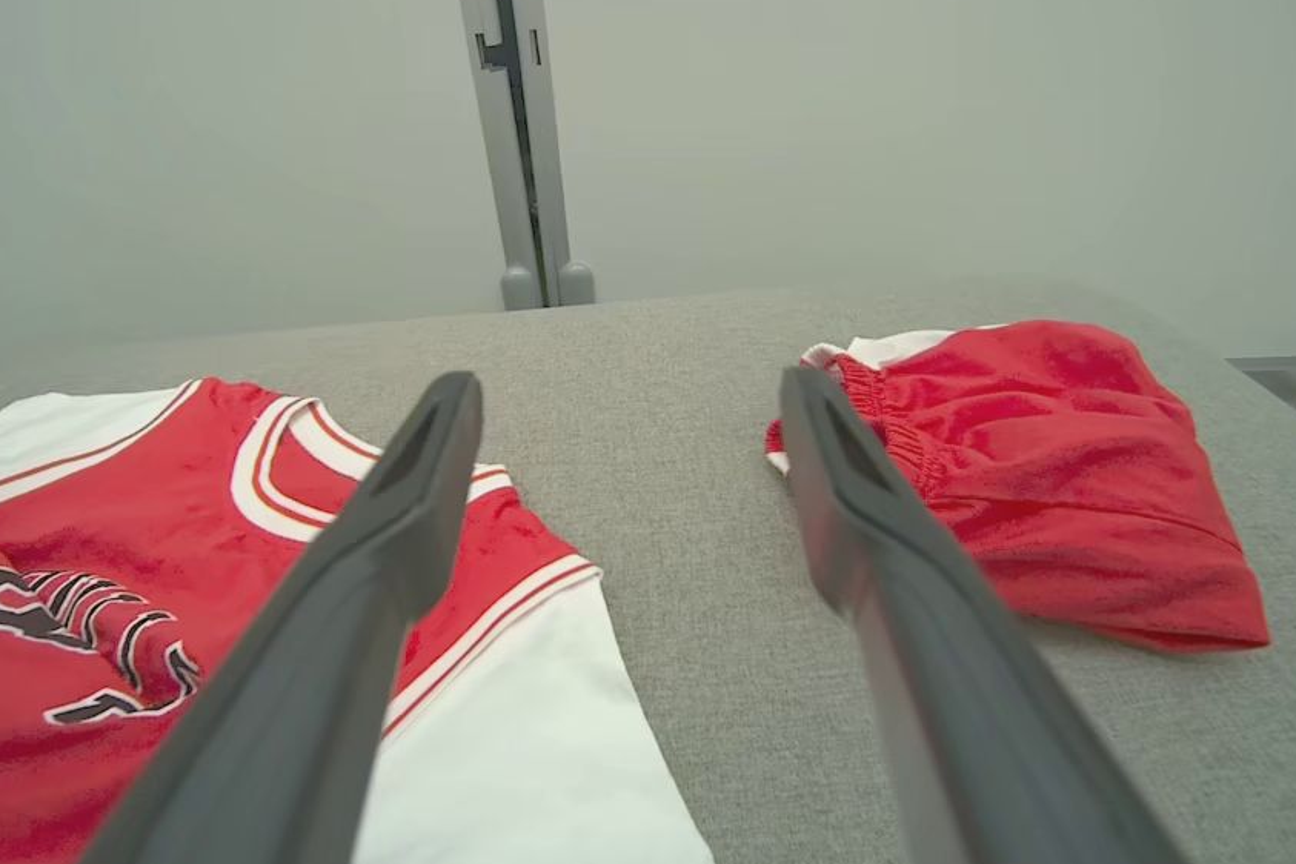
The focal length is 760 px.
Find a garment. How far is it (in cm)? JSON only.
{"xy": [1029, 423], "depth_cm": 29.3}
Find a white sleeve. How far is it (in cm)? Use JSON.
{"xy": [523, 792], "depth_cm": 24.1}
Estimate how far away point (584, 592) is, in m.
0.289
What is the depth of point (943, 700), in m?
0.064
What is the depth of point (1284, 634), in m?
0.274
